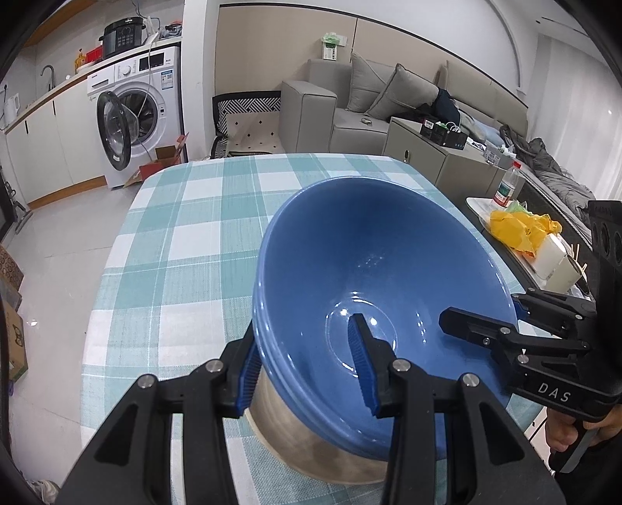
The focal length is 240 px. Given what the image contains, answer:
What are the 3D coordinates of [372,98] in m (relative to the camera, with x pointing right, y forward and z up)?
(0.443, 1.373, 1.132)

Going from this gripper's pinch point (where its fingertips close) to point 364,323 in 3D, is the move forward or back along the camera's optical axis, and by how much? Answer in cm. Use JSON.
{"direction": "back", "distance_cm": 2.0}

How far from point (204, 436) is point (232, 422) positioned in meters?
0.161

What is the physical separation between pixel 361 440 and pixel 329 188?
13.5 centimetres

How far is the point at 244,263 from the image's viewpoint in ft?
0.978

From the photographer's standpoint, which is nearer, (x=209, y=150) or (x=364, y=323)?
(x=364, y=323)

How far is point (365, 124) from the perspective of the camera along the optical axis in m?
1.222

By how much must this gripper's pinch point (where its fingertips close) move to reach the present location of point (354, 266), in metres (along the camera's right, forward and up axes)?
(0.035, 0.053, 0.029)

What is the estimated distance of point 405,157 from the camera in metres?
0.903

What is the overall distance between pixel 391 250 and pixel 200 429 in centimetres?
17.4

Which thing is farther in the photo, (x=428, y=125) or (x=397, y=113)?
(x=397, y=113)

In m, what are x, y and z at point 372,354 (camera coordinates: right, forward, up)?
(0.025, 0.087, -0.038)

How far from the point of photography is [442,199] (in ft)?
1.633

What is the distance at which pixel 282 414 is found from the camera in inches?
6.34

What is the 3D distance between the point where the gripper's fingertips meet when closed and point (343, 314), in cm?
5.4

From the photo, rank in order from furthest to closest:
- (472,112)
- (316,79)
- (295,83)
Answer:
(472,112), (316,79), (295,83)

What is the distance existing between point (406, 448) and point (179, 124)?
1.533m

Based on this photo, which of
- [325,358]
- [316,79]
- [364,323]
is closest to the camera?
[364,323]

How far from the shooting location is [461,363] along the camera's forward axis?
0.132 m

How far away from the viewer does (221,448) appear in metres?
0.044

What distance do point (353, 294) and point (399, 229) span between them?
0.063m

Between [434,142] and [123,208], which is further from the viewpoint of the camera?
[123,208]

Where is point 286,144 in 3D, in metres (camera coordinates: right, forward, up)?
(-0.154, 1.447, 0.754)

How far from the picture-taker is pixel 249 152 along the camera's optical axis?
1584mm

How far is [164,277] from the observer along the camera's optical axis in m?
0.263

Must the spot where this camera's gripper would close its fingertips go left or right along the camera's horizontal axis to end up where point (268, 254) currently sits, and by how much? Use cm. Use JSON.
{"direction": "left", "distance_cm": 1.8}

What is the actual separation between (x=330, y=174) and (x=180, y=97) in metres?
1.171
